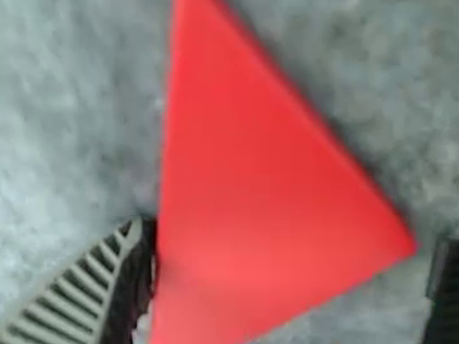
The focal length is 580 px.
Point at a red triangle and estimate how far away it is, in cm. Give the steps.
Position in the image: (275, 224)
Edge pixels: (163, 173), (376, 188)
Apparent size = sqrt((376 - 163)^2 + (188 - 173)^2) = 214 px
Physical size: about 4.0 cm
Depth = focal length * physical size / apparent size = 580 * 4.0 / 214 = 10.8 cm
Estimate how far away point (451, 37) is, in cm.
9.2
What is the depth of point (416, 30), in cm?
9.2
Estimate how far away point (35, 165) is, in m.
0.111
